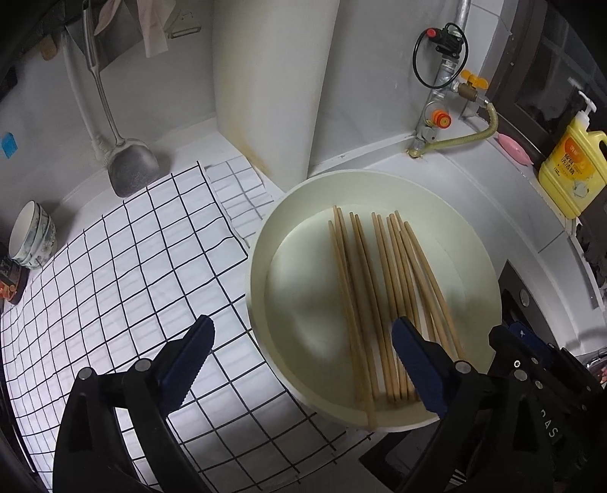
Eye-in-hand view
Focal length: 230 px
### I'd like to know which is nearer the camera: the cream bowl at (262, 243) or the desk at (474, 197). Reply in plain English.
The cream bowl, by the look of it.

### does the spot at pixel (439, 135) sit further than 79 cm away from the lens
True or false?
False

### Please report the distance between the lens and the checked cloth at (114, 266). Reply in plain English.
Estimated at 26.2 cm.

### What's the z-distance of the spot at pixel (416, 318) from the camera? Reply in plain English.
It's roughly 23.9 cm from the lens.

